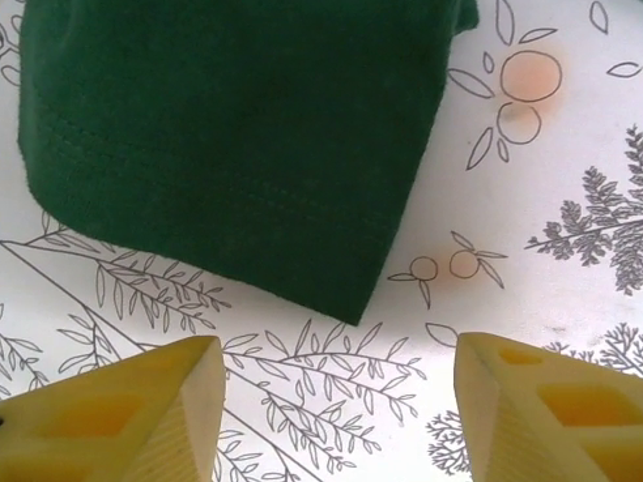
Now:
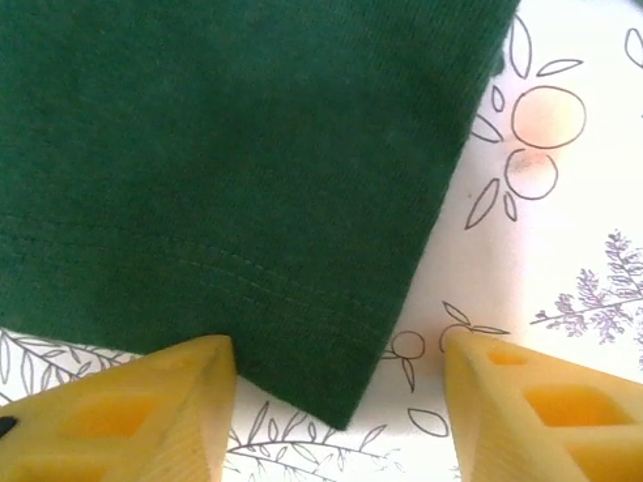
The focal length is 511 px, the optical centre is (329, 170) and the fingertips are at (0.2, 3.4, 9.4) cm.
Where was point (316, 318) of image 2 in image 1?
[331, 233]
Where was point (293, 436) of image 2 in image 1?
[331, 348]
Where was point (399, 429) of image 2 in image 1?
[418, 340]
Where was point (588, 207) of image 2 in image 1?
[567, 148]
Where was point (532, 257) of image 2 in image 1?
[523, 192]
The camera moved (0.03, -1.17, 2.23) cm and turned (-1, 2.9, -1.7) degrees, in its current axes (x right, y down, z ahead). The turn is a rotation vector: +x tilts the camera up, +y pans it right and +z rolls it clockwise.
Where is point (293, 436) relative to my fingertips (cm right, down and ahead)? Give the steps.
Same point in image 1: (331, 348)
Lens distortion: small
With the camera's turn undone = (331, 348) rotated by (1, -2.9, 1.7) degrees = (300, 338)
Parallax in y = 338 - 436 = -98 px
Pixels from centre = 338 - 170 = 168 px
Depth = (focal length * move down - pixels from centre * move ahead) / parallax = (511 * (-1.17) - 168 * 2.23) / (-98) = (-597.87 - 374.64) / (-98) = -972.51 / (-98) = 9.9 cm
Right of the camera = (x - centre x) * depth / focal length = (293 - 329) * 9.9 / 511 = -0.7 cm
Down from the camera = (y - centre y) * depth / focal length = (436 - 170) * 9.9 / 511 = 5.2 cm
Offset = (right, down, depth) - fingertips = (-0.7, 5.2, 9.9) - (0.2, 3.4, 9.4) = (-0.9, 1.8, 0.5) cm
Between the fingers? no
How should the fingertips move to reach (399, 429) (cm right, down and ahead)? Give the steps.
Same point in image 1: (418, 340)
Lens distortion: small
With the camera's turn undone = (418, 340) rotated by (1, -2.9, 1.7) degrees = (386, 331)
Parallax in y = 331 - 429 = -98 px
Pixels from centre = 331 - 170 = 161 px
Depth = (focal length * move down - pixels from centre * move ahead) / parallax = (511 * (-1.17) - 161 * 2.23) / (-98) = (-597.87 - 359.03) / (-98) = -956.9 / (-98) = 9.8 cm
Right of the camera = (x - centre x) * depth / focal length = (399 - 329) * 9.8 / 511 = 1.3 cm
Down from the camera = (y - centre y) * depth / focal length = (429 - 170) * 9.8 / 511 = 5.0 cm
Offset = (right, down, depth) - fingertips = (1.3, 5.0, 9.8) - (0.2, 3.4, 9.4) = (1.1, 1.6, 0.4) cm
Between the fingers? maybe
